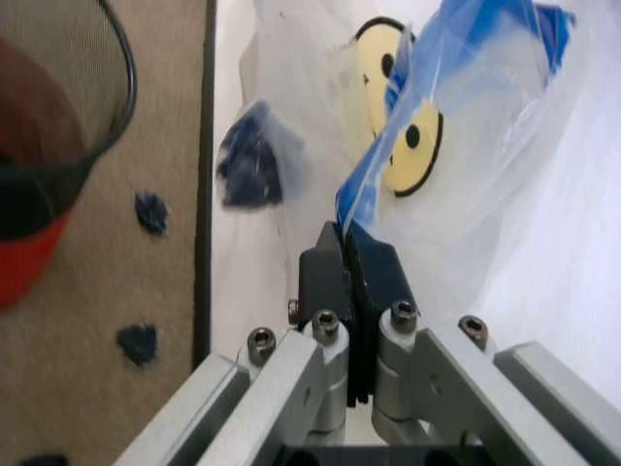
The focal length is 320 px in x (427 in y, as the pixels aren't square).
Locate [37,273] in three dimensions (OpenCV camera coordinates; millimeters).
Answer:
(-351, 39, 409)

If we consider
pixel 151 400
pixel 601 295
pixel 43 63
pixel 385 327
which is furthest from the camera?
pixel 151 400

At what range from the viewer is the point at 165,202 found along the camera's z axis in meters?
0.608

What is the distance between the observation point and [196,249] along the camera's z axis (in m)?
0.613

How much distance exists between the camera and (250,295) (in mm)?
461

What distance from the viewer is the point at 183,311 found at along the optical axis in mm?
553

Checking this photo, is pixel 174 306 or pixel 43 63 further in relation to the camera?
pixel 174 306

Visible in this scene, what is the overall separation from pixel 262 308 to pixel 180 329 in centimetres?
19.1

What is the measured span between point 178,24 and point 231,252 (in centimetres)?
56.3

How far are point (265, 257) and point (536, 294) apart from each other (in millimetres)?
326

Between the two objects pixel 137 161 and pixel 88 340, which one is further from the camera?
pixel 137 161

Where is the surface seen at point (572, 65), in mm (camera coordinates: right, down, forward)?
(188, -89, 222)

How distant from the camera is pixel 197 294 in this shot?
57.2 centimetres

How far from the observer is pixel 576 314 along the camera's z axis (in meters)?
0.192

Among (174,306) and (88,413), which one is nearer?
(88,413)

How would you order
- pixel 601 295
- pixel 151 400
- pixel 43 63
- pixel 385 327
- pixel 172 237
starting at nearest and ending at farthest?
1. pixel 385 327
2. pixel 601 295
3. pixel 43 63
4. pixel 151 400
5. pixel 172 237

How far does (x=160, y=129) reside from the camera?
0.661 m

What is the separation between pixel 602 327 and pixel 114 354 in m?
0.535

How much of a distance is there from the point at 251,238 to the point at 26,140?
0.296 meters

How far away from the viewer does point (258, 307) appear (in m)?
0.441

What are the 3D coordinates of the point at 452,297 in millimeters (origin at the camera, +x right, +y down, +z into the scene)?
(116, 38, 251)

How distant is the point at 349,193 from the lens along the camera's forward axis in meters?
0.137

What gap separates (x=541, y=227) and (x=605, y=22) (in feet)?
0.362
